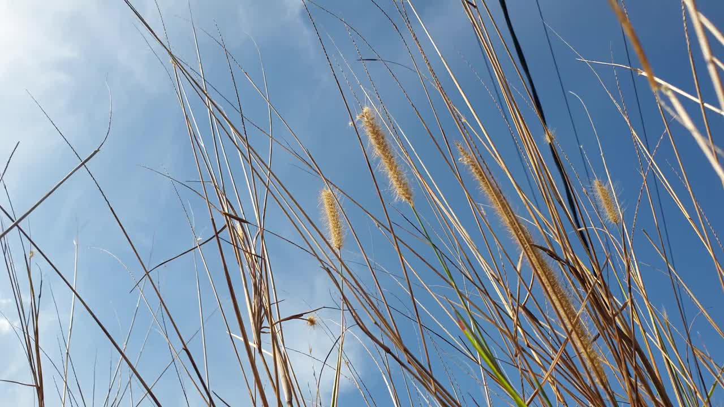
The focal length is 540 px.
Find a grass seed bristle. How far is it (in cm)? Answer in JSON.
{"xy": [386, 156], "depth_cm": 44.8}
